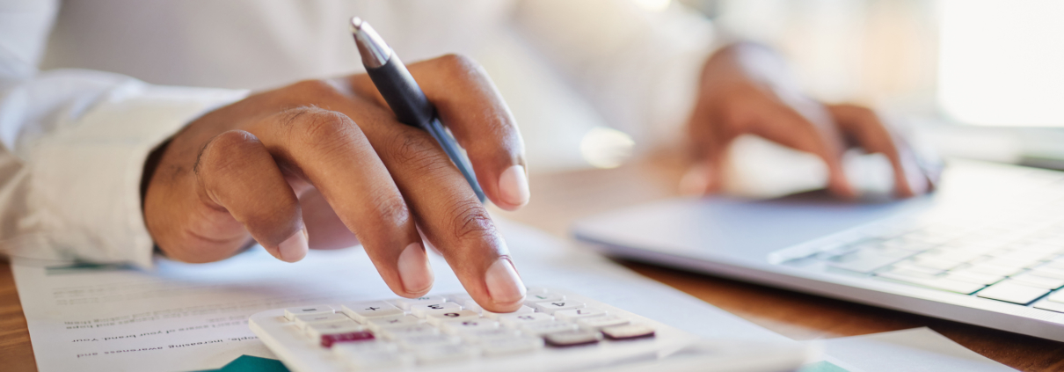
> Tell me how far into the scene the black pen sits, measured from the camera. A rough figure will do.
33 centimeters.
